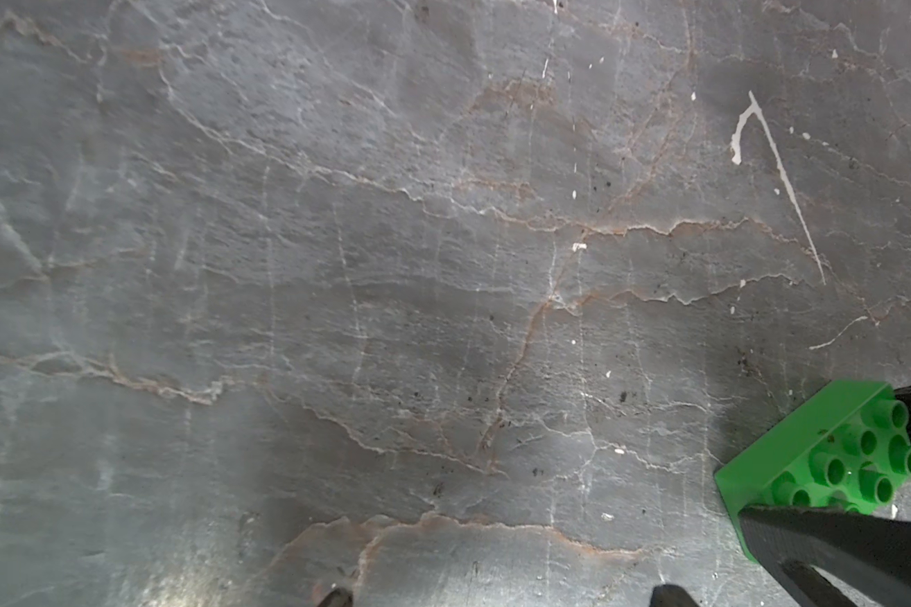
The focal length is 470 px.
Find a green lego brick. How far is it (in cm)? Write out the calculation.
Pixel: (837, 457)
Opposite edges: (724, 501), (906, 424)
Apparent size = √((906 - 724)² + (501 - 424)²) = 198 px
Real size ≈ 6.5 cm
Distance = focal length · real size / apparent size = 470 · 6.5 / 198 = 15.4 cm
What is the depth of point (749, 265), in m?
0.159
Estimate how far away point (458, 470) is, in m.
0.126
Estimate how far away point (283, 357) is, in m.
0.112
